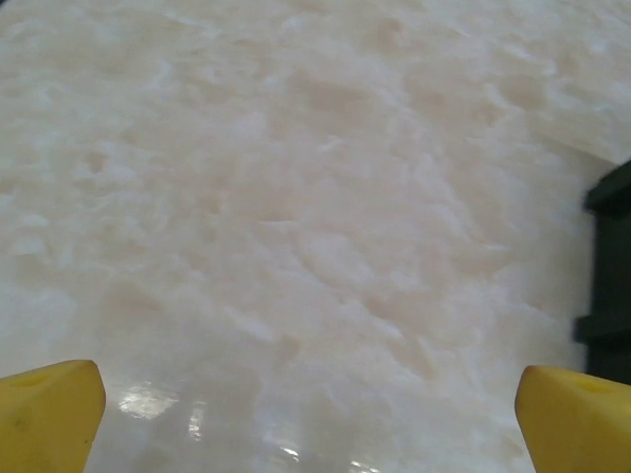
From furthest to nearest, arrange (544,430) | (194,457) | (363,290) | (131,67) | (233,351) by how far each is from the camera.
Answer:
(131,67)
(363,290)
(233,351)
(194,457)
(544,430)

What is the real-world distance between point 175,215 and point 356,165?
11.2 cm

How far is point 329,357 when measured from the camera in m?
0.21

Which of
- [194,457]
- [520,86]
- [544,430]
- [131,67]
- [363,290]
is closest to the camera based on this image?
[544,430]

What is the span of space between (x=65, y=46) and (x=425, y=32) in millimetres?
253

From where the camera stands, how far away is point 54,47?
0.26 m

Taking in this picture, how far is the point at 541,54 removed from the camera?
330 mm

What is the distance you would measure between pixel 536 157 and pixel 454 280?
0.12 m

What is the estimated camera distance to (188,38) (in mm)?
277

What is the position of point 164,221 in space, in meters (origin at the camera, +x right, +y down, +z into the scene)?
(-0.082, -0.008, 0.223)

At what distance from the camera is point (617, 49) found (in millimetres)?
349

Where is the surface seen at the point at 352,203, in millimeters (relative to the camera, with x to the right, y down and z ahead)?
(21, -19, 247)

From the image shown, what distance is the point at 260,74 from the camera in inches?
10.81

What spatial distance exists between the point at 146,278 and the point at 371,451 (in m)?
0.14

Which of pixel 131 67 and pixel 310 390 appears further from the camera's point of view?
pixel 131 67

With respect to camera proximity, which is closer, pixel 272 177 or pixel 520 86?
pixel 272 177

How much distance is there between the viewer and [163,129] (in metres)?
0.25

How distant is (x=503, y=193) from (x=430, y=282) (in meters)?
0.09

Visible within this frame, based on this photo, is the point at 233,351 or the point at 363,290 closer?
the point at 233,351

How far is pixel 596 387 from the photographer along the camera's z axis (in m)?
0.08

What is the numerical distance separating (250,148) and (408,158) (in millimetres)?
100

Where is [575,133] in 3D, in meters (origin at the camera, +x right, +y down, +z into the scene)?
(0.188, -0.074, 0.301)

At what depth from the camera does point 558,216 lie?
26.9 centimetres
